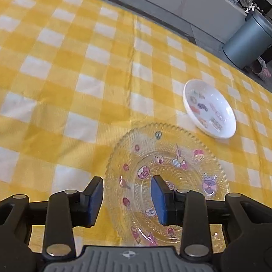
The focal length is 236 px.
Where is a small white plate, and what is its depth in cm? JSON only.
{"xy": [209, 109], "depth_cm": 32.5}
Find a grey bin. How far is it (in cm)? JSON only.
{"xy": [250, 38], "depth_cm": 135.2}
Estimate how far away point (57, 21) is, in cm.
28.2
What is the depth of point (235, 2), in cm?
140.5
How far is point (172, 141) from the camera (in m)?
0.25
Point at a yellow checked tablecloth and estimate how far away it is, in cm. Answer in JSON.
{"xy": [1, 79], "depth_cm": 20.2}
